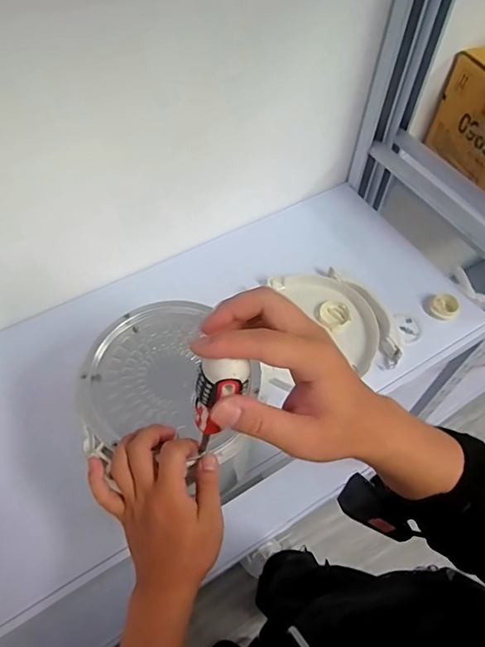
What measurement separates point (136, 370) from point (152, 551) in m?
0.187

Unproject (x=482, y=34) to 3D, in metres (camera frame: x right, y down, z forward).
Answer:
(0.605, -0.728, 1.190)

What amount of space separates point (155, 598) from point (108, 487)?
0.105 metres

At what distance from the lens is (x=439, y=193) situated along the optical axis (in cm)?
86.4

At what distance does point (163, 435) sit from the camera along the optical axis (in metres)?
0.459

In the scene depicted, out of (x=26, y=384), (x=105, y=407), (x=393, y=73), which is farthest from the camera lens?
(x=393, y=73)

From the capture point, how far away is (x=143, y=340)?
54.1cm

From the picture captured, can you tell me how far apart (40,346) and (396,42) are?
0.753 m

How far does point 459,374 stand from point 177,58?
848mm

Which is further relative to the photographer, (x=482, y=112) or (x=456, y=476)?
(x=482, y=112)

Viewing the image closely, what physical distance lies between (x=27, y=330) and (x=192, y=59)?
0.509m

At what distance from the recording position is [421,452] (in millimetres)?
349

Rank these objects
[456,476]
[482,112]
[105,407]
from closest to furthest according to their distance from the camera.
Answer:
[456,476], [105,407], [482,112]

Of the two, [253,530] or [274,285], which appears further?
[253,530]

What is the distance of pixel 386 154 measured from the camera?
0.927 metres

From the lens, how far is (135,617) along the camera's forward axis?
0.406 meters

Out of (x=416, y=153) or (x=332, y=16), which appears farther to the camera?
(x=416, y=153)

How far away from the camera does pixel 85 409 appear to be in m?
0.491

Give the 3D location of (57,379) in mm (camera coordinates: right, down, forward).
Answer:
(-293, 88, 749)

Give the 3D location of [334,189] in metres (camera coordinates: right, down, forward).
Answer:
(0.187, -0.271, 0.960)

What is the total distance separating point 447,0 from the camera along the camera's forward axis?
2.381 feet

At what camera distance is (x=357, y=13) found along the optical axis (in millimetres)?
729

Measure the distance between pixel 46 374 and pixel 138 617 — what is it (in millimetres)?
436
